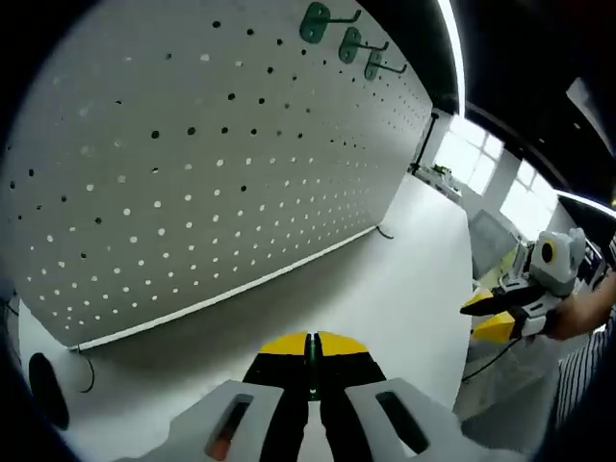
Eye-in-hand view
| nearer of the point at (239, 368) and the tall white pegboard at (192, 173) | the tall white pegboard at (192, 173) |
| the point at (351, 351) z-depth | 7.7 centimetres |
| closest to lens, the point at (264, 110) or the point at (397, 348) | the point at (264, 110) |
